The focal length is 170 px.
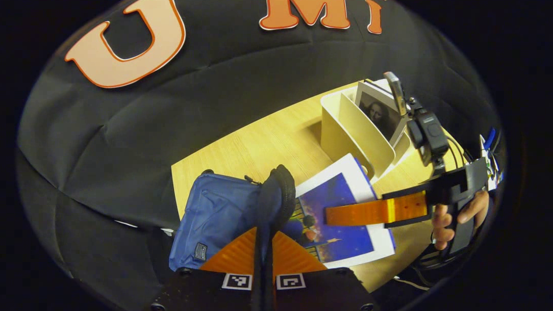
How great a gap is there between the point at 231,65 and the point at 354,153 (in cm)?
42.1

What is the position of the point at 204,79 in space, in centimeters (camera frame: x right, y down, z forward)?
(-19.4, -24.5, 37.9)

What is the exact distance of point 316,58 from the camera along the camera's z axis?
19.44 inches

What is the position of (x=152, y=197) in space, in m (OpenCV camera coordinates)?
(-0.481, 0.183, 0.487)

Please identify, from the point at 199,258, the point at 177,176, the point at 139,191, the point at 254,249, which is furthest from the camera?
the point at 177,176

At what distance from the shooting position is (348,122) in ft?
1.506

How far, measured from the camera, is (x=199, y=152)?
613 millimetres

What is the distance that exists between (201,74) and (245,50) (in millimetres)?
143

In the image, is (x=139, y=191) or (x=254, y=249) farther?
(x=139, y=191)

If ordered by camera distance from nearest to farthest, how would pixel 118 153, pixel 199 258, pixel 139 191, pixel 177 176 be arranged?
1. pixel 199 258
2. pixel 118 153
3. pixel 139 191
4. pixel 177 176

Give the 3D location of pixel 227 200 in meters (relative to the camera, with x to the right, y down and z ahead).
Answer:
(-0.116, 0.124, 0.368)

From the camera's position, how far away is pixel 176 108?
404 mm

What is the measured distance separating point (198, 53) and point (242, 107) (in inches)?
10.99

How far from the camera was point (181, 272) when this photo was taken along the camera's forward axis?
5.4cm

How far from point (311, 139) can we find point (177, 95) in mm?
469

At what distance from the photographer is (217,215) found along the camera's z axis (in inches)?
13.60

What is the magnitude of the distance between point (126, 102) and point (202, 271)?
49.0 centimetres

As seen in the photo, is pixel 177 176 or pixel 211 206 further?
pixel 177 176

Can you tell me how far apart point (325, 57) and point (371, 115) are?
0.319 meters

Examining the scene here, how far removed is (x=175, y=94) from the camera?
0.364 meters

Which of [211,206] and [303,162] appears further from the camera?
[303,162]

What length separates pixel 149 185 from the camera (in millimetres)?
475

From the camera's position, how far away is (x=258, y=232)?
12.5 centimetres
